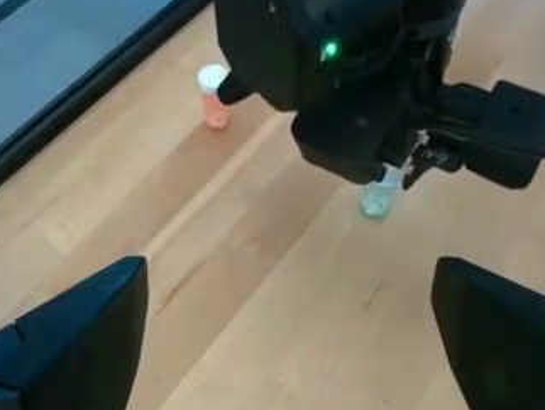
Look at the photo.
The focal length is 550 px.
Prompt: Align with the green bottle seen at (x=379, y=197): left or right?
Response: Confirmed: right.

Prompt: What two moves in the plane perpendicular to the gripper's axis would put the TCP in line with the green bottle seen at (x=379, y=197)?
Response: You'd move 10.7 centimeters right and 10.3 centimeters down.

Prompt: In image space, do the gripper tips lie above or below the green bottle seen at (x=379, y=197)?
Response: The gripper tips appear below the green bottle seen at (x=379, y=197) in the shot.

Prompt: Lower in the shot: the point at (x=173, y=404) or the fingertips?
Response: The point at (x=173, y=404) is lower in the shot.

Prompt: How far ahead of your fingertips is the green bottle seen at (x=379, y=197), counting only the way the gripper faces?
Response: 33.5 centimeters or so.

